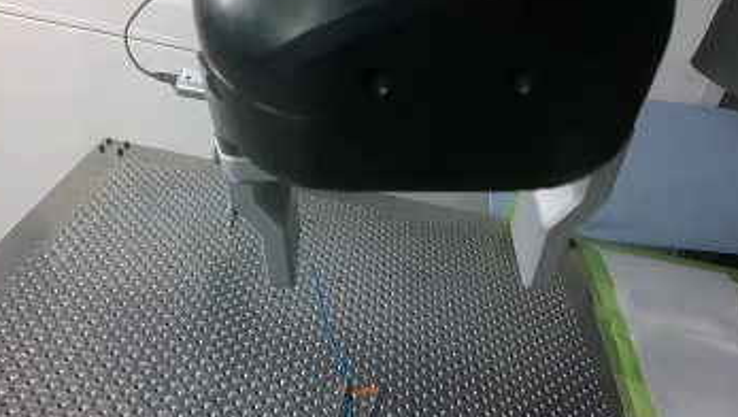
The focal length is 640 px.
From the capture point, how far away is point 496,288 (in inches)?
36.92

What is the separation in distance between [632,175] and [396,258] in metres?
0.601

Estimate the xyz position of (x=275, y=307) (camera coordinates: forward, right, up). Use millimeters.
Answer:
(802, -117, -124)

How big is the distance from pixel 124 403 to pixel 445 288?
0.457m

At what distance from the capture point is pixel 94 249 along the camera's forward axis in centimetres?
83.0

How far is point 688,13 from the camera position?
1572 millimetres

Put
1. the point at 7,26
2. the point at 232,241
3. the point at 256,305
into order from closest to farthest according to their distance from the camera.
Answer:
the point at 256,305, the point at 232,241, the point at 7,26

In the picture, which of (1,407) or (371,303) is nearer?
(1,407)

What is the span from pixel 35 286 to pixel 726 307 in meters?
1.001

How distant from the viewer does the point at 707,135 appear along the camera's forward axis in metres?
1.408

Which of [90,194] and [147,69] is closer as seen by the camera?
[90,194]

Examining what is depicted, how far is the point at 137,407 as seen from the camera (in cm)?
62.8

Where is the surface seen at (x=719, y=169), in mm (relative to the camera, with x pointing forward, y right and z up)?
(1320, 705, 78)

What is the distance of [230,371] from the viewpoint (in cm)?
69.4

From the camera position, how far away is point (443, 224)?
107.0cm

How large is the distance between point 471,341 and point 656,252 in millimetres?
525

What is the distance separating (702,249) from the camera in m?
1.149

